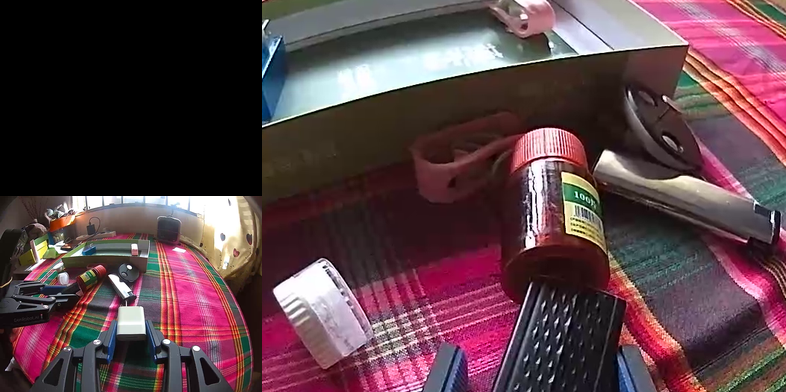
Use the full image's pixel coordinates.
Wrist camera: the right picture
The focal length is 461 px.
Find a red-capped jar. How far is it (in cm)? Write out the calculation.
Position in the image: (554, 211)
Opposite edges: (502, 219), (601, 205)
Span in the image = √((601 - 502)² + (219 - 205)²) = 100 px
True span ≈ 2.9 cm
Depth = focal length × true span / span in the image = 461 × 2.9 / 100 = 13.4 cm
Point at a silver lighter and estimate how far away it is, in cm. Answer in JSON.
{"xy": [686, 200], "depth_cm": 16.6}
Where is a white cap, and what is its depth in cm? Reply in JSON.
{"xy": [322, 313], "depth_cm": 10.9}
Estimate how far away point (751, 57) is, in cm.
27.4
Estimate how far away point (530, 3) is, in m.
0.237
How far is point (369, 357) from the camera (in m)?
0.128
